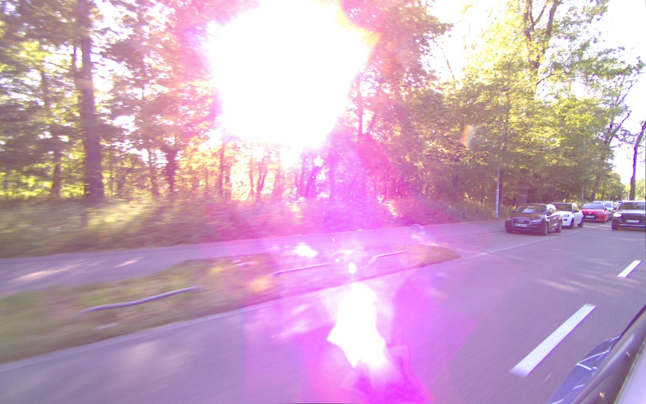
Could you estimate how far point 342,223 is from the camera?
13273 mm

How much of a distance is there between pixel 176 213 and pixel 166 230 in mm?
661

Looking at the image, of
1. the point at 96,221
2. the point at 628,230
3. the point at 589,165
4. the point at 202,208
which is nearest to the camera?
the point at 96,221

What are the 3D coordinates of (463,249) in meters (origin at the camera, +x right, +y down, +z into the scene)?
(4.35, 1.48, 10.02)

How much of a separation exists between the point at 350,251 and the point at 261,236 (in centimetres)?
336

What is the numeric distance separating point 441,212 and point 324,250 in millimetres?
12017

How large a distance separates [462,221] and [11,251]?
61.9 ft

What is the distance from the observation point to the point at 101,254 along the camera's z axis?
7.48 metres

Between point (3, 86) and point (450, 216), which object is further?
point (450, 216)

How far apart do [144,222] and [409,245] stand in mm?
7521

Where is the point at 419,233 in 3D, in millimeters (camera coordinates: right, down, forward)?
(4060, 1361, 13468)

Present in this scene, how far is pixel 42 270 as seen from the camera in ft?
19.8

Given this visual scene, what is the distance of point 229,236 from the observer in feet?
32.8

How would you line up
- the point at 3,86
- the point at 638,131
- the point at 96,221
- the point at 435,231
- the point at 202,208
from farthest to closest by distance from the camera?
the point at 638,131
the point at 435,231
the point at 202,208
the point at 96,221
the point at 3,86

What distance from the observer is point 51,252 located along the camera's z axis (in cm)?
729

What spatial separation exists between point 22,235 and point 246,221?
17.6ft

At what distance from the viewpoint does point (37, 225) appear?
25.8 ft

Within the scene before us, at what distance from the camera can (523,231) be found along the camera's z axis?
52.0ft

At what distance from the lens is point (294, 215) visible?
12.1 m

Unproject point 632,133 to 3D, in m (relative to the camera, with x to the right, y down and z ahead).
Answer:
(49.33, -9.75, 52.52)

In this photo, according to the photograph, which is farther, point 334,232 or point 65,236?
point 334,232

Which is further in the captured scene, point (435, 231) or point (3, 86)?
point (435, 231)

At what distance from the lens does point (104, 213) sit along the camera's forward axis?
28.3 ft
